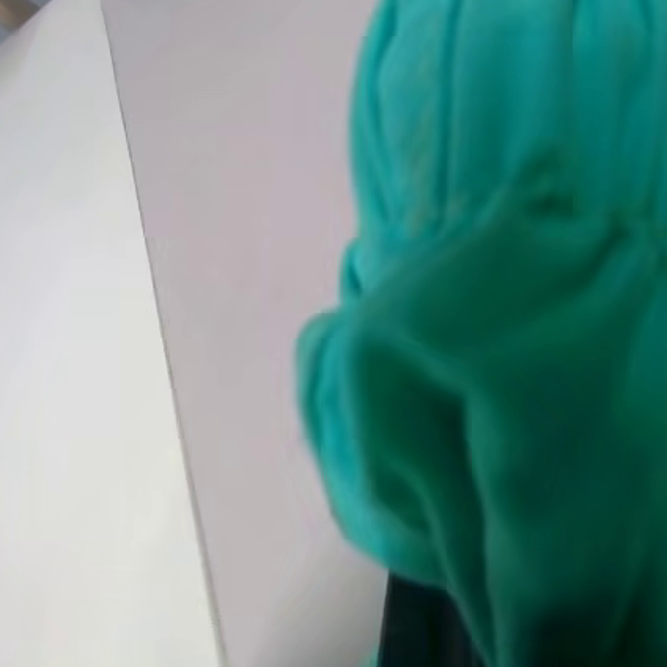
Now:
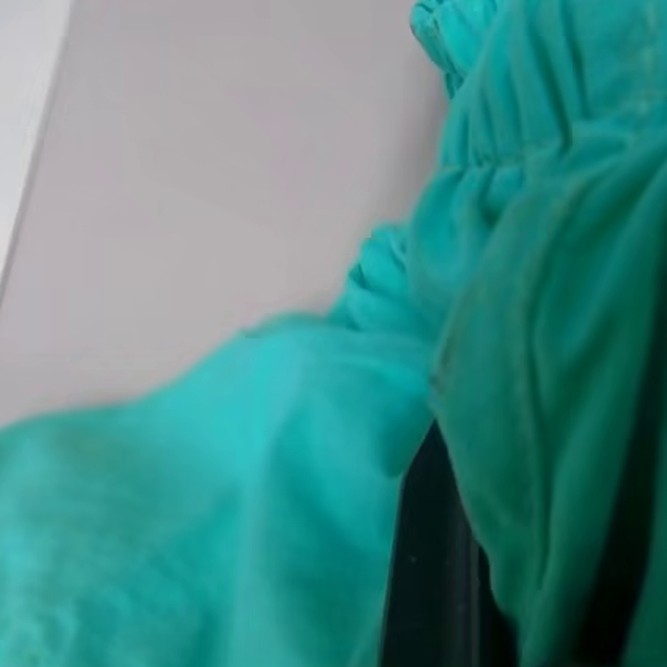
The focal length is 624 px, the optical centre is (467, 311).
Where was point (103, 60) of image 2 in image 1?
[190, 365]
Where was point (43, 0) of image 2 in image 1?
[118, 317]
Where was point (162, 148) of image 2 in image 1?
[276, 444]
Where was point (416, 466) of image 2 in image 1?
on the gripper
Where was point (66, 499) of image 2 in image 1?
out of view
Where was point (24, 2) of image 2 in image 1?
[103, 323]
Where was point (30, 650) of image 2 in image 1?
out of view
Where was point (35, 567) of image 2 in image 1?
out of view
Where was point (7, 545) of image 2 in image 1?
out of view
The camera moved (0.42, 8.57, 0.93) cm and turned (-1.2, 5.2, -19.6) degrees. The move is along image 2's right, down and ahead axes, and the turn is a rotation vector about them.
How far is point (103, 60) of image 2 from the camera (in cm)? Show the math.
Match in image 1: (190, 365)
Lens distortion: small
With the camera's turn undone = (190, 365) rotated by (1.2, -5.2, 19.6) degrees = (120, 244)
Parallax in y = 244 − 60 = 184 px
Pixels from centre = 244 − 311 = -67 px
Depth = (focal length × move down − pixels from centre × move ahead) / parallax = (624 × 8.57 − (-67) × 0.93) / 184 = (5347.68 − (-62.31)) / 184 = 5409.99 / 184 = 29.4 cm
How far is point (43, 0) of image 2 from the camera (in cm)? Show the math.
Match in image 1: (118, 317)
Lens distortion: small
With the camera's turn undone = (118, 317) rotated by (1.2, -5.2, 19.6) degrees = (62, 170)
Parallax in y = 170 − 0 = 170 px
Pixels from centre = 170 − 311 = -141 px
Depth = (focal length × move down − pixels from centre × move ahead) / parallax = (624 × 8.57 − (-141) × 0.93) / 170 = (5347.68 − (-131.13)) / 170 = 5478.81 / 170 = 32.2 cm
